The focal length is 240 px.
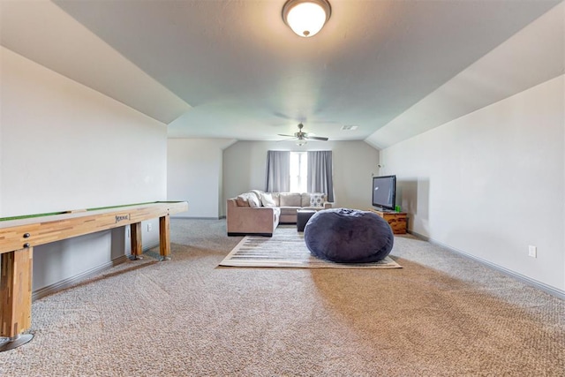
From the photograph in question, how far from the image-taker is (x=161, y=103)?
11.8 ft

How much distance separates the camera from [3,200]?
6.52 ft

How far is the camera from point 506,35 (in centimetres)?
207

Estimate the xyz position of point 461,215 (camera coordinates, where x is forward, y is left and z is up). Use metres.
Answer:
(3.75, -2.81, -0.43)

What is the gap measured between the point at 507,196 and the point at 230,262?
3.60 m

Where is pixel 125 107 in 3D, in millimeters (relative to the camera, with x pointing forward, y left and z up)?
(3346, 2196, 1138)

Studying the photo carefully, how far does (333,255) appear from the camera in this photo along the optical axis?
10.6 feet

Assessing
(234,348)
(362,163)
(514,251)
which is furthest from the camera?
(362,163)

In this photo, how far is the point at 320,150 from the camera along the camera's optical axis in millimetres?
7586

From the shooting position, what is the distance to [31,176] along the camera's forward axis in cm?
219

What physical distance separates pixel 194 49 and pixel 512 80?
3433 mm

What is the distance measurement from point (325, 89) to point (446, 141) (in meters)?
2.47

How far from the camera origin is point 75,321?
1.90 m

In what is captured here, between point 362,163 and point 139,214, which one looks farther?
point 362,163

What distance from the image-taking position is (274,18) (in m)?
1.90

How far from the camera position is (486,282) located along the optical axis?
2684 mm

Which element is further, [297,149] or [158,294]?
[297,149]

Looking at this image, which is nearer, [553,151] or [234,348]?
[234,348]

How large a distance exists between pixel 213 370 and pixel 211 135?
6.09 m

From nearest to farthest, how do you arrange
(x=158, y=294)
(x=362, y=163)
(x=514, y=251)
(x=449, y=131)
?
1. (x=158, y=294)
2. (x=514, y=251)
3. (x=449, y=131)
4. (x=362, y=163)

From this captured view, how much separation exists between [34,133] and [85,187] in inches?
28.7

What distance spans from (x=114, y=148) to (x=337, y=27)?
3046 millimetres

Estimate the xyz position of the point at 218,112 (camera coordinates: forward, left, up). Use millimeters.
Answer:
(4492, 1204, 1428)
